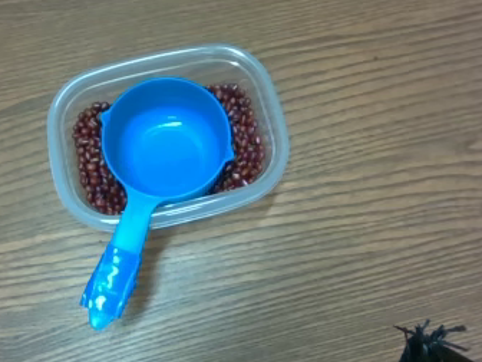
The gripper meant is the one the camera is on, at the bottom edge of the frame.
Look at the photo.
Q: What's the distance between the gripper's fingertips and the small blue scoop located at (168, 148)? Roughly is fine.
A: roughly 27 cm
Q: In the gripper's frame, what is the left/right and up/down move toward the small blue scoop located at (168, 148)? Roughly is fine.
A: left: 1 cm, then down: 5 cm
